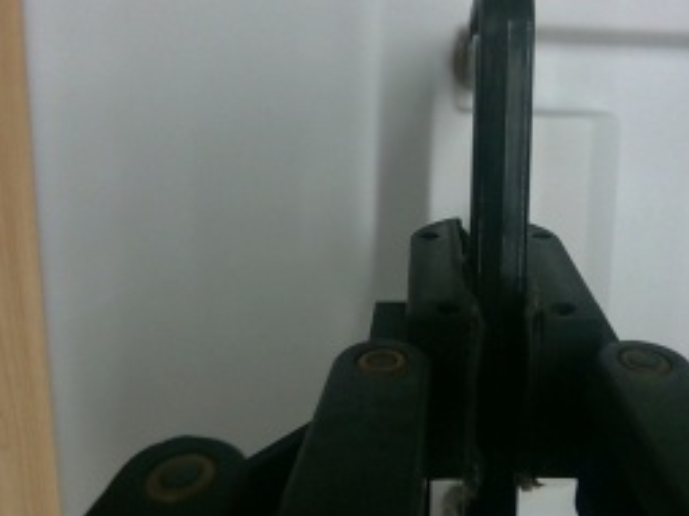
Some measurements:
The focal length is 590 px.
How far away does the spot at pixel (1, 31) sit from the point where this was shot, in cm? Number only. 31
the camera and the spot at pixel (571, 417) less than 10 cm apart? Yep
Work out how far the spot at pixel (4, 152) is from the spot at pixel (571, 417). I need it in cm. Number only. 32
